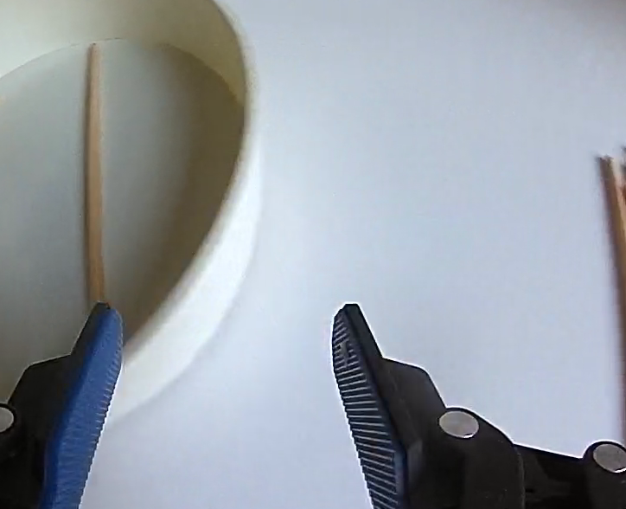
- Give me the depth of the point at (x=233, y=458).
- 221 millimetres
- Given the white counter at pixel (x=396, y=93) and the point at (x=459, y=301), return the one closer to the camera.
- the point at (x=459, y=301)
- what is distance of the point at (x=625, y=29) to the camera
- 293 millimetres
- depth from camera for the point at (x=535, y=121)
- 273 millimetres
- Camera-to-point at (x=160, y=281) range?
- 231 millimetres
- For the point at (x=339, y=16) and the point at (x=399, y=321), whose distance to the camera is larger?
- the point at (x=339, y=16)
- Determine the distance from the point at (x=535, y=121) to the point at (x=399, y=321).
- 137 millimetres
- Please determine how far apart the point at (x=233, y=458) and the white counter at pixel (x=396, y=93) are.
- 210 millimetres
